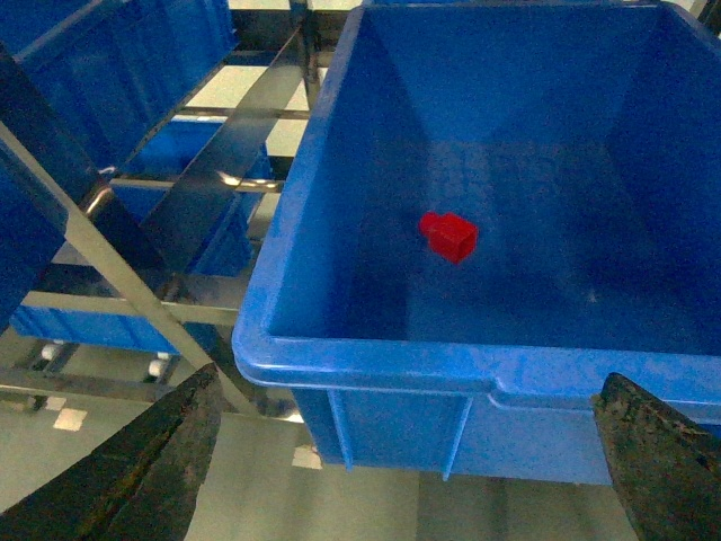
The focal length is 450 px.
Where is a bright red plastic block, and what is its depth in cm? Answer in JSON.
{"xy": [452, 236], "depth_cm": 44.9}
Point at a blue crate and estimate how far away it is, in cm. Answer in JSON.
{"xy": [349, 309], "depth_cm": 43.1}
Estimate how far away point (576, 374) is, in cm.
18.3
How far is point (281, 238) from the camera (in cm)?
24.9
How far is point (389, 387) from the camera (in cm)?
19.3
